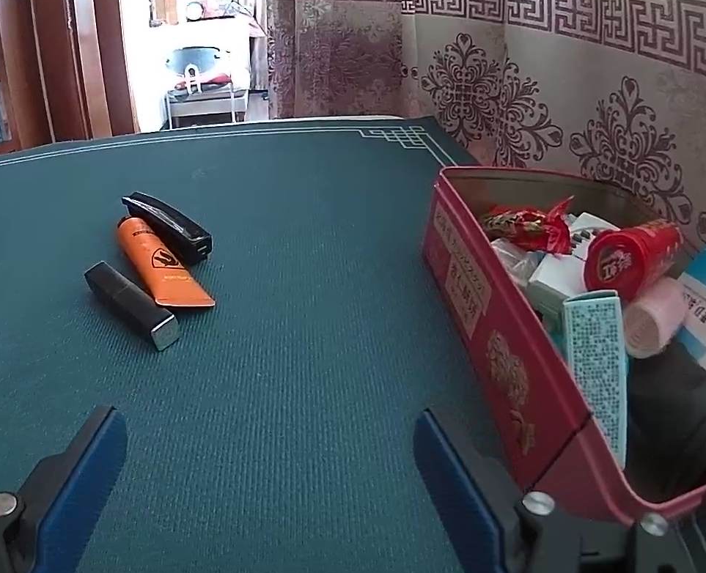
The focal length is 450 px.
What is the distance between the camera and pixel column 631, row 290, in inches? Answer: 6.5 inches
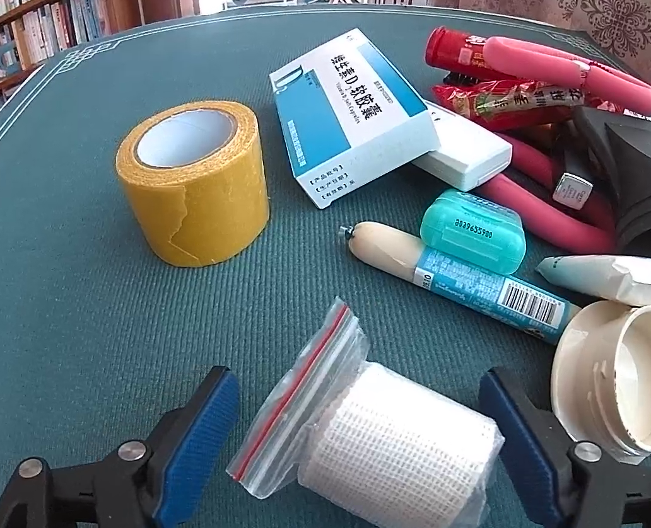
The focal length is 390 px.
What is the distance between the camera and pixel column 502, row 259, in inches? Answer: 4.9 inches
